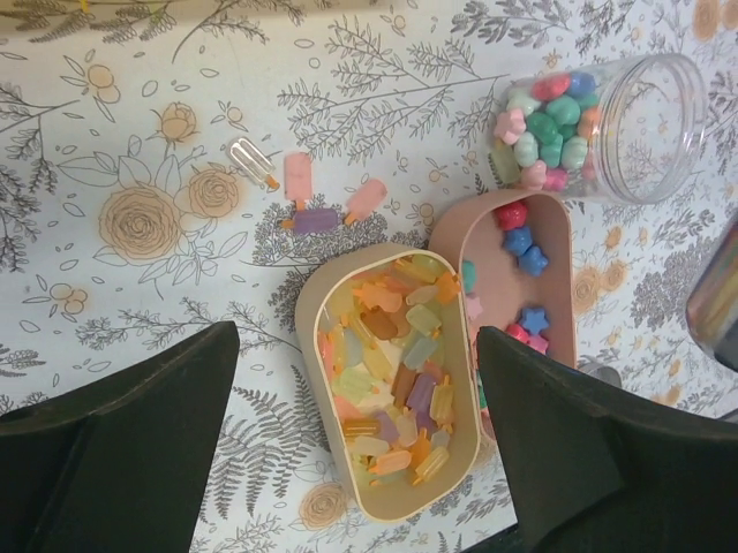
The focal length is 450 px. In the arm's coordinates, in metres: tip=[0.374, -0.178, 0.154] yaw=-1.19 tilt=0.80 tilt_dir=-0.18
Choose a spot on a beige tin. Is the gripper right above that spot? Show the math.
Beige tin: at (318, 346)
Where the gripper would land: (247, 265)
Offset right in the image ≈ 0.033 m
Offset up in the image ≈ -0.047 m
Image right, in the arm's axes = (cos(yaw), sin(yaw)) = (cos(-1.19), sin(-1.19)) = (0.372, -0.928)
Image up, in the arm's axes = (-sin(yaw), cos(yaw)) = (0.928, 0.372)
Move = offset right × image right + offset up × image up = 0.033 × (0.372, -0.928) + (-0.047) × (0.928, 0.372) = (-0.031, -0.048) m
New position = tip + move = (0.374, -0.178) + (-0.031, -0.048) = (0.343, -0.226) m
Length of the move = √((-0.031)² + (-0.048)²) = 0.057 m
Lined up (within 0.02 m)? 0.057 ≥ 0.02, so no
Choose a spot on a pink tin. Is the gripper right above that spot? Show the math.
Pink tin: at (541, 230)
Where the gripper would land: (247, 265)
Offset right in the image ≈ 0.212 m
Offset up in the image ≈ 0.012 m
Image right, in the arm's axes = (cos(yaw), sin(yaw)) = (cos(-1.19), sin(-1.19)) = (0.372, -0.928)
Image up, in the arm's axes = (-sin(yaw), cos(yaw)) = (0.928, 0.372)
Move = offset right × image right + offset up × image up = 0.212 × (0.372, -0.928) + 0.012 × (0.928, 0.372) = (0.090, -0.192) m
New position = tip + move = (0.374, -0.178) + (0.090, -0.192) = (0.464, -0.370) m
Length of the move = √(0.090² + (-0.192)²) = 0.212 m
Lined up (within 0.02 m)? 0.212 ≥ 0.02, so no
